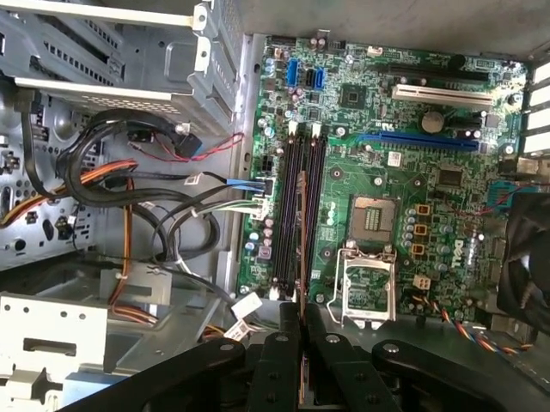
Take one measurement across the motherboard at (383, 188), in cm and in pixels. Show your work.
Physical size ≈ 24.6 cm
Edge pixels: (368, 321), (399, 49)
Apparent size = √((399 - 368)² + (321 - 49)²) = 274 px
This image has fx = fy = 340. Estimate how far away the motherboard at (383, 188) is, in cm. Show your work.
Depth = focal length · physical size / apparent size = 340 · 24.6 / 274 = 30.5 cm
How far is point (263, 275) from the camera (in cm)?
32.1
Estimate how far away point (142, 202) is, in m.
0.28
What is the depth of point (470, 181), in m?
0.31
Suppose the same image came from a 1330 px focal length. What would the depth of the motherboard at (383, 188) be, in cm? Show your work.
Depth = focal length · physical size / apparent size = 1330 · 24.6 / 274 = 119.4 cm
